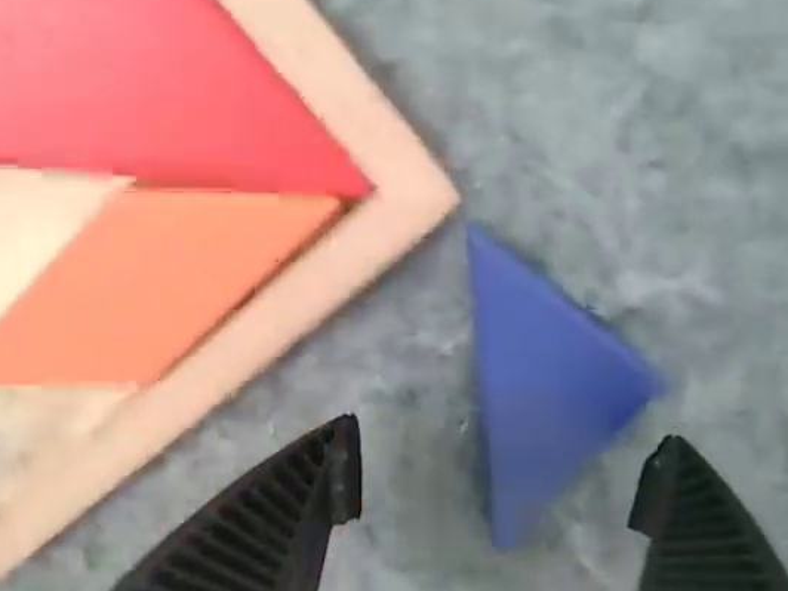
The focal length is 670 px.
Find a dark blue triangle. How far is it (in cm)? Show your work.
Position in the image: (538, 379)
Edges: (475, 386), (659, 376)
Size in the image = √((659 - 475)² + (386 - 376)²) = 184 px
Physical size ≈ 3.7 cm
Distance = focal length × physical size / size in the image = 670 × 3.7 / 184 = 13.5 cm
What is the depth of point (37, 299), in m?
0.119
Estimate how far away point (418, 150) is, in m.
0.116
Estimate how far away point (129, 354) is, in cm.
12.6
